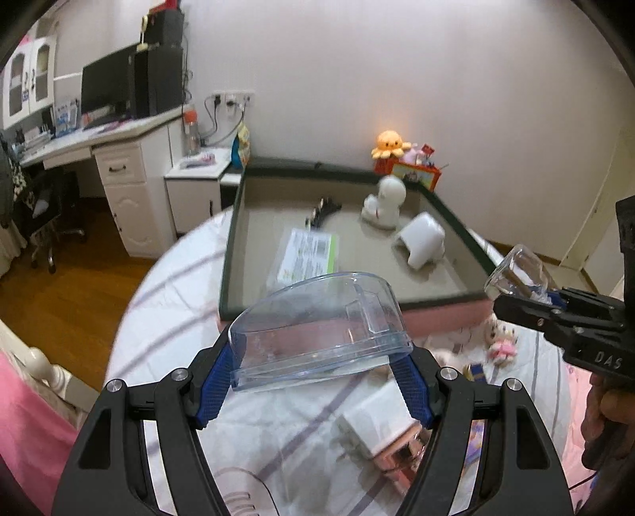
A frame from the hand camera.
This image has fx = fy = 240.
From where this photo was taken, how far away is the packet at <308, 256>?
22 cm
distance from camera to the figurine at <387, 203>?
31 cm
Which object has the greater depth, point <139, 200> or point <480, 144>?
Point <480, 144>
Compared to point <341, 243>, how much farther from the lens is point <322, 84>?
74 cm
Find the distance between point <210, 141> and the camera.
121 cm
